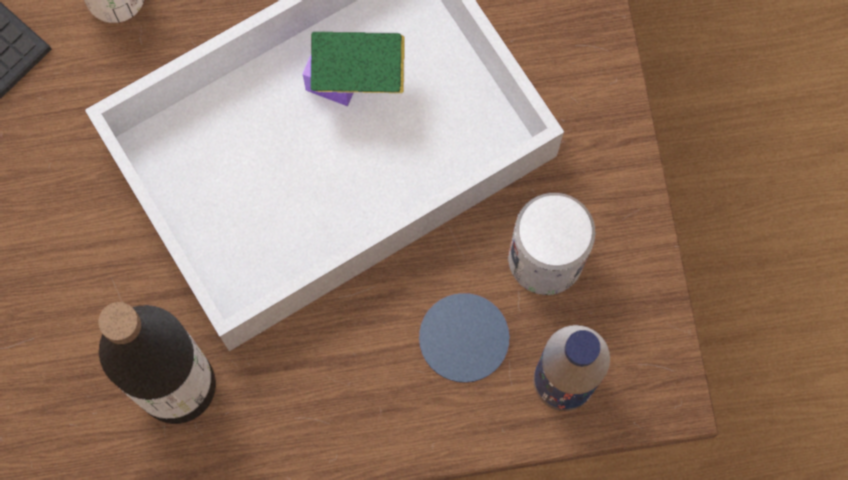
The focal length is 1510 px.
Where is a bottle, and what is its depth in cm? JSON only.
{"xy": [155, 362], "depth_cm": 124.7}
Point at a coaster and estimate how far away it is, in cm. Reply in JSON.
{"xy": [464, 337], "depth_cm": 147.2}
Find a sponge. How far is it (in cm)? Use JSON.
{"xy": [357, 62], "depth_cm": 145.1}
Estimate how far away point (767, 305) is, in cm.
229.8
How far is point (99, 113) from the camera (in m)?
1.454
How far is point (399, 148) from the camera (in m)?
1.523
